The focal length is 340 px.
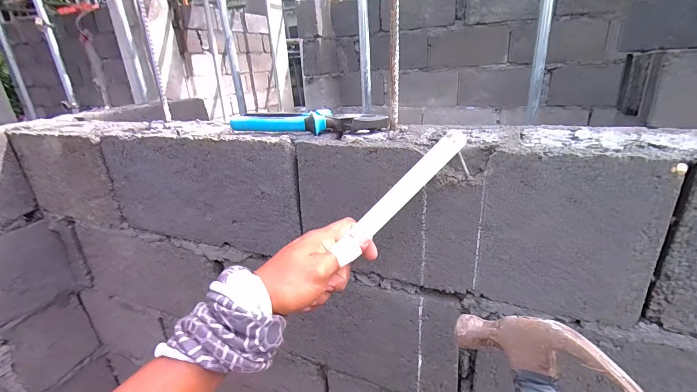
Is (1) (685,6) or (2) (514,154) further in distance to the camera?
(1) (685,6)

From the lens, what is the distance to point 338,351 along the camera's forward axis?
1.866 feet

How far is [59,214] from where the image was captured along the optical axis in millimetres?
769

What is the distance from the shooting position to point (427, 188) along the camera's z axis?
39.8cm

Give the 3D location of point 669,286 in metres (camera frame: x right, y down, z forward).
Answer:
(0.314, 0.089, 0.335)

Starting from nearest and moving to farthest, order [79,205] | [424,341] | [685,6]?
[424,341] < [79,205] < [685,6]

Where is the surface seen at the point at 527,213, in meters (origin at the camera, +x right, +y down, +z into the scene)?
(0.191, 0.019, 0.364)

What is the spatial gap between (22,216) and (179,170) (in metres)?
0.499

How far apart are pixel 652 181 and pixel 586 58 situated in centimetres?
165.9

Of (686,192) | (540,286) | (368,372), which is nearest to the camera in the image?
(686,192)

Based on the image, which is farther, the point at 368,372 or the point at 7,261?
the point at 7,261

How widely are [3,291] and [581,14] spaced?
220.7 cm

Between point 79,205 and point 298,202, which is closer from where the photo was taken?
point 298,202

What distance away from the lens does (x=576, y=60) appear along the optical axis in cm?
162.9

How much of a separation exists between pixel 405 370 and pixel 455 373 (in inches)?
2.90

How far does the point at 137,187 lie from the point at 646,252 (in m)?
0.746

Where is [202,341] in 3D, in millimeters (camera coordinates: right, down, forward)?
(-118, 118, 277)

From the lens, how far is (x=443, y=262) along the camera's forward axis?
42.7 cm

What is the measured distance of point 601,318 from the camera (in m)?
0.374

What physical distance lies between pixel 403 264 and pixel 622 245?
9.12 inches

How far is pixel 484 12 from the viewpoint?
1.732m

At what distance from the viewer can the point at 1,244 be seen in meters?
0.723

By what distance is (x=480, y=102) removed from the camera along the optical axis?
6.169ft
